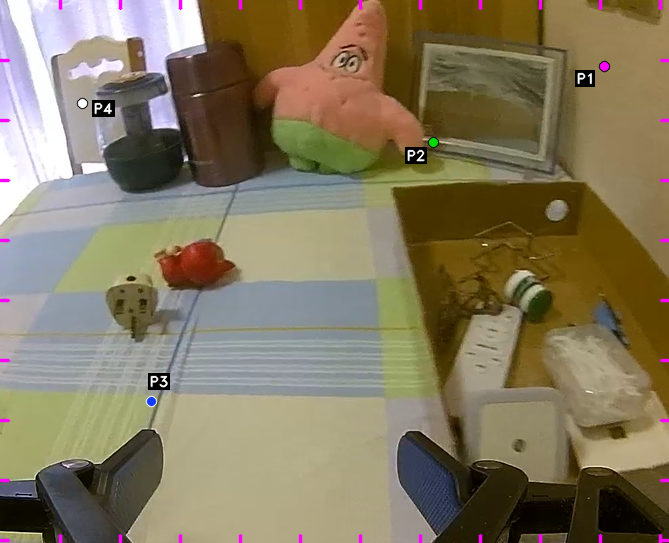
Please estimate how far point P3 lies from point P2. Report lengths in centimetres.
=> 52.4
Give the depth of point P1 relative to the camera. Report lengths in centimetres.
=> 50.4
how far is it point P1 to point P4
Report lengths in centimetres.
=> 136.4
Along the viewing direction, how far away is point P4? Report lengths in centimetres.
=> 131.6
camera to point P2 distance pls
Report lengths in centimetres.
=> 70.0
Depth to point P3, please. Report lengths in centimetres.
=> 36.5
